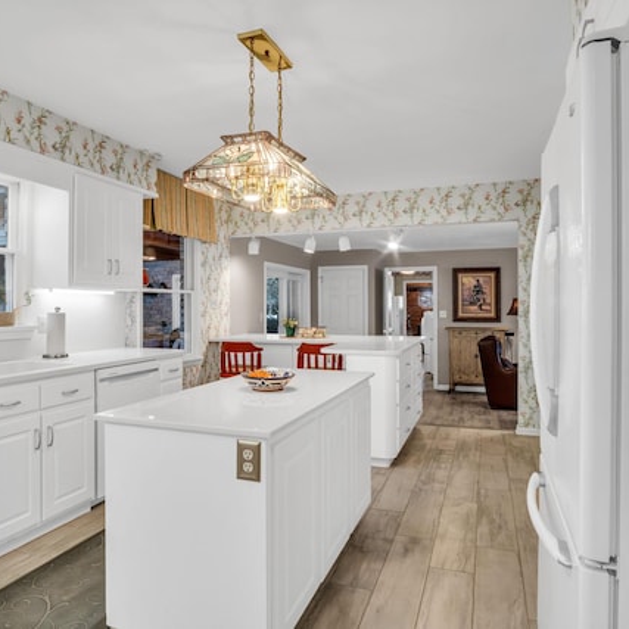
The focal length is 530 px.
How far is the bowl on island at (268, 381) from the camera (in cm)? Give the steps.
Endpoints: (241, 376), (294, 376)
True size: about 24.1 cm
Size in pixels = 294 - 241 = 53 px
Depth = focal length * true size / size in pixels = 530 * 24.1 / 53 = 241.0 cm
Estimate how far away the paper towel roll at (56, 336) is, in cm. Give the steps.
Endpoints: (55, 307), (55, 358)
True size: about 34.0 cm
Size in pixels = 358 - 307 = 51 px
Depth = focal length * true size / size in pixels = 530 * 34.0 / 51 = 353.3 cm
